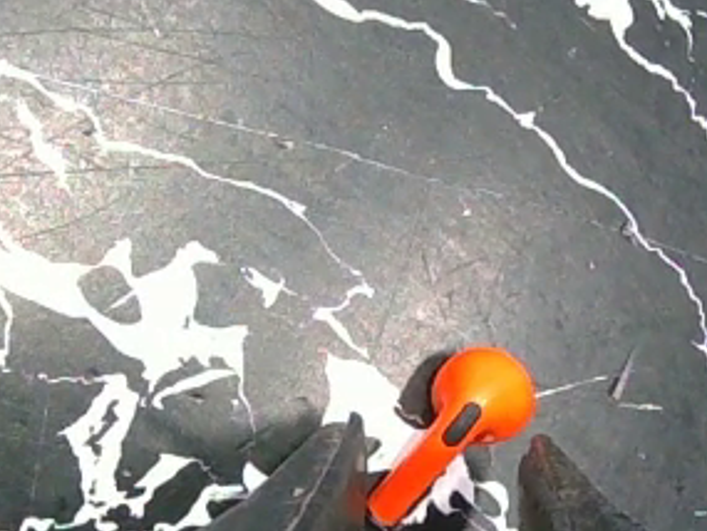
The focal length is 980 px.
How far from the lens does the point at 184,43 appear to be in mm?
151

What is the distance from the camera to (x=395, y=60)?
6.39 inches

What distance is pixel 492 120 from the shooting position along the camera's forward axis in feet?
0.547

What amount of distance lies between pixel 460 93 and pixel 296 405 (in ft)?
0.194

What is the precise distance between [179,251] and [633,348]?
81 millimetres

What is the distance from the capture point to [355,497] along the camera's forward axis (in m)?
0.131

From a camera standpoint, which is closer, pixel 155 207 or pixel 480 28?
pixel 155 207

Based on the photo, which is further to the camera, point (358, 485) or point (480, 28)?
point (480, 28)

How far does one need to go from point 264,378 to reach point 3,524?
4.1 cm

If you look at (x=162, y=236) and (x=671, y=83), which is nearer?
(x=162, y=236)

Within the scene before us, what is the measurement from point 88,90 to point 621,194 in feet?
0.300

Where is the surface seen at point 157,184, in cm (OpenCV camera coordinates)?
(-2.8, -1.2, 14.7)

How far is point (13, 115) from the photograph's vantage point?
0.467 feet

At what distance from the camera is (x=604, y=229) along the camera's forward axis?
17.2cm

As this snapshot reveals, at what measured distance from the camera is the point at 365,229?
0.157 metres

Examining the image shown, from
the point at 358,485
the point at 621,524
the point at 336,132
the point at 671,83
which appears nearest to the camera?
the point at 621,524

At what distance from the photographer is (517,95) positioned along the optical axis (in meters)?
0.169

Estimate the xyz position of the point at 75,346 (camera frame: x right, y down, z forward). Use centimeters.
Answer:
(-3.9, 1.2, 14.1)

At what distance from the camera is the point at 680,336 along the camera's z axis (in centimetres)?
17.5

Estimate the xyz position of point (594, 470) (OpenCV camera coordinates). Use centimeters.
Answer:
(4.2, 3.6, 16.6)

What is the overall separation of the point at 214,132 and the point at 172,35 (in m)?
0.015

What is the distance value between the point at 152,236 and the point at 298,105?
0.031 metres

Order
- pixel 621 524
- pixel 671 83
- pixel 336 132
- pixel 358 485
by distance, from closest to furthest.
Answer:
1. pixel 621 524
2. pixel 358 485
3. pixel 336 132
4. pixel 671 83
